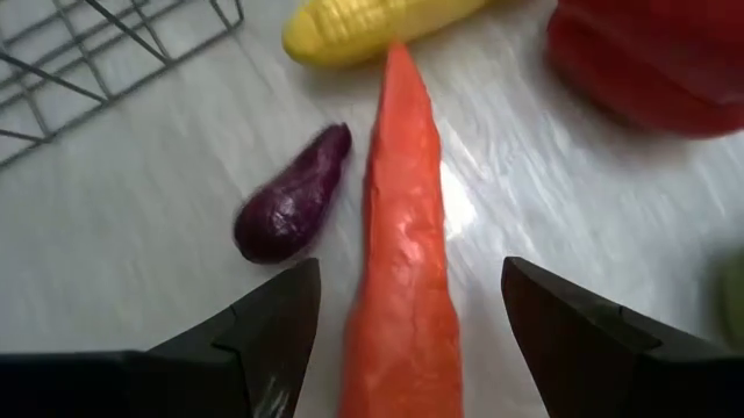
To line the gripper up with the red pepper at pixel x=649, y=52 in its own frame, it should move 7.1 cm to the right and 6.1 cm up.
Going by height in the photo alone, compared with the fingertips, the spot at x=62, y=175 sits higher.
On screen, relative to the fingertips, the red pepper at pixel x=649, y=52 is higher.
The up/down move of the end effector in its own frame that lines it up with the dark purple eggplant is 1.2 cm up.
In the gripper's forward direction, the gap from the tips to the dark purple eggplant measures 1.3 cm.
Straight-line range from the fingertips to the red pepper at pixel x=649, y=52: 9.7 cm.
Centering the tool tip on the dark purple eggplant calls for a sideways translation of 4.1 cm to the left.
